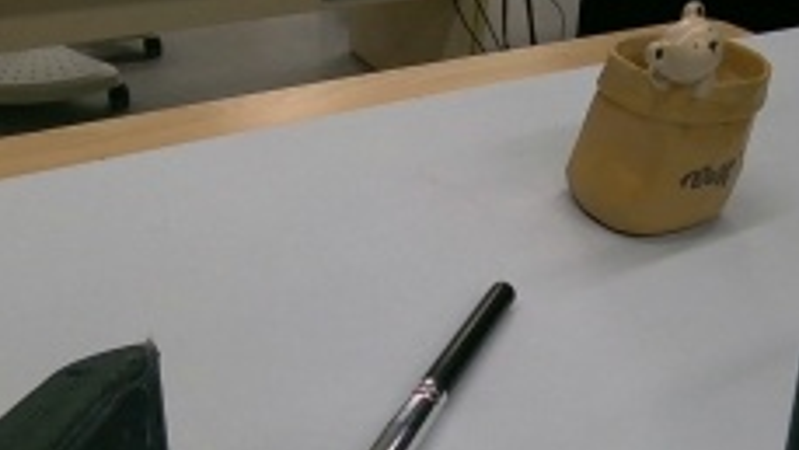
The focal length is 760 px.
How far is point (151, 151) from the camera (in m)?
0.42
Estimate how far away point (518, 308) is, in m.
0.33
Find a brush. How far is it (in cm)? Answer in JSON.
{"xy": [409, 427], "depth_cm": 25.7}
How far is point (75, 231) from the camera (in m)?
0.36
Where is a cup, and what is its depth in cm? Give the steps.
Position in the image: (675, 137)
Endpoints: (628, 236), (707, 20)
Span in the image = √((707 - 628)² + (236 - 20)²) = 230 px
Actual span ≈ 10.1 cm
Depth = focal length × actual span / span in the image = 760 × 10.1 / 230 = 33.4 cm
